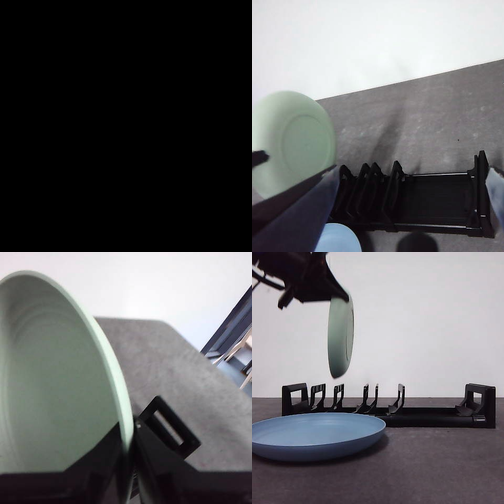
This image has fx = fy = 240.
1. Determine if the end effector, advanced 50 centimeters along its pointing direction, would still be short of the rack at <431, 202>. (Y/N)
N
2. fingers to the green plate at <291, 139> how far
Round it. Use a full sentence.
Right now, the green plate at <291, 139> is 32 centimeters from the gripper tips.
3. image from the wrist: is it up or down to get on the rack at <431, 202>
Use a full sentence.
Per the wrist feed, pointing the jaws at the rack at <431, 202> needs a move down.
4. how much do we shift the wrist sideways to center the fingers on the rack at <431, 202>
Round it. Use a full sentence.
Measured sideways from the fingers, the position of the rack at <431, 202> is 3 centimeters to the right.
